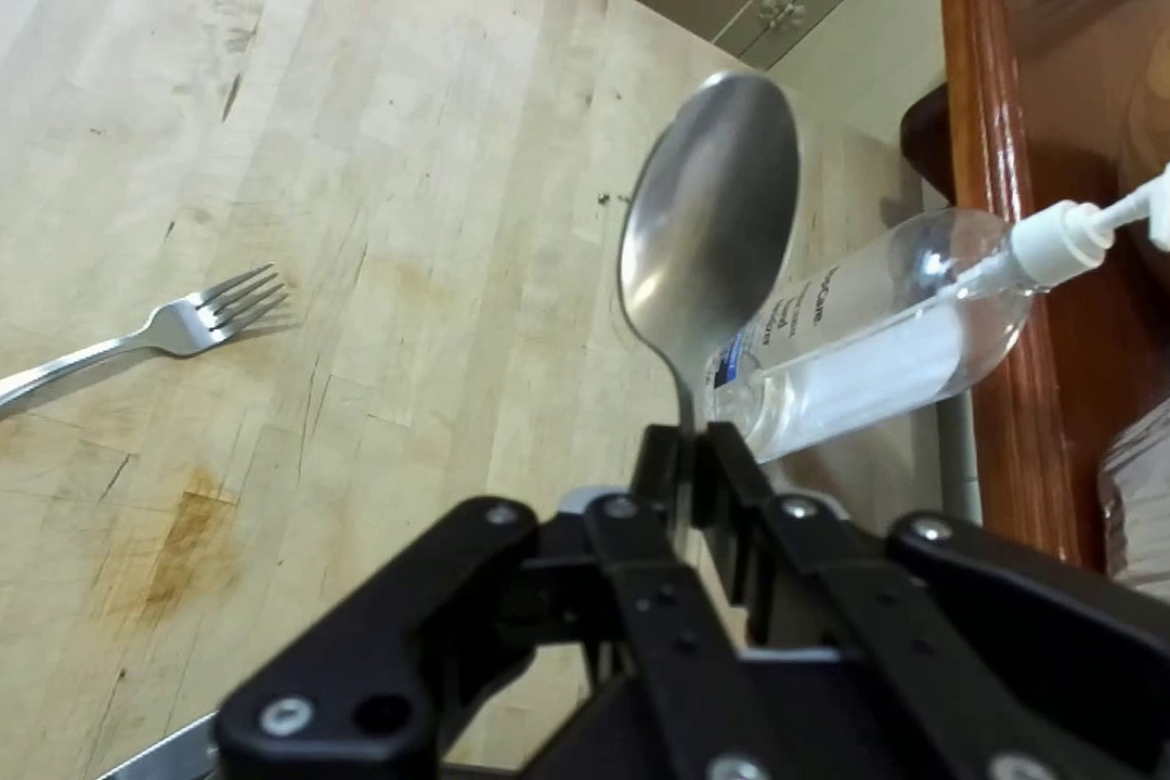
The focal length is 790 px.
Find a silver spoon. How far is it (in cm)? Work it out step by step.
Location: (715, 206)
Endpoints: (659, 355), (764, 75)
Apparent size = √((764 − 659)² + (355 − 75)²) = 299 px
Physical size ≈ 5.7 cm
Depth = focal length × physical size / apparent size = 790 × 5.7 / 299 = 15.1 cm
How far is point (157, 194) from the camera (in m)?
0.39
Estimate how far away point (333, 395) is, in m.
0.40
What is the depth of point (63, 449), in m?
0.34
